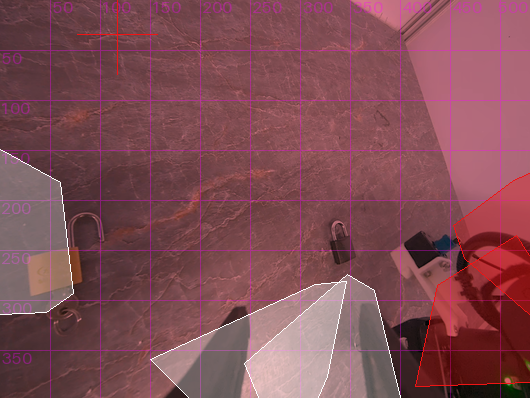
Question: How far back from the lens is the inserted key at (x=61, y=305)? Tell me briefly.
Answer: About 15.9 cm.

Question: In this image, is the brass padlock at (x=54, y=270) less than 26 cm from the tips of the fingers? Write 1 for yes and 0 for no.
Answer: 1

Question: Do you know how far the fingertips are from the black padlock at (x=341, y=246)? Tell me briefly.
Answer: About 21.7 cm straight-line.

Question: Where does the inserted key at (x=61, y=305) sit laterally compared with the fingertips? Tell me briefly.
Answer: Roughly 16.2 cm to the left for the inserted key at (x=61, y=305).

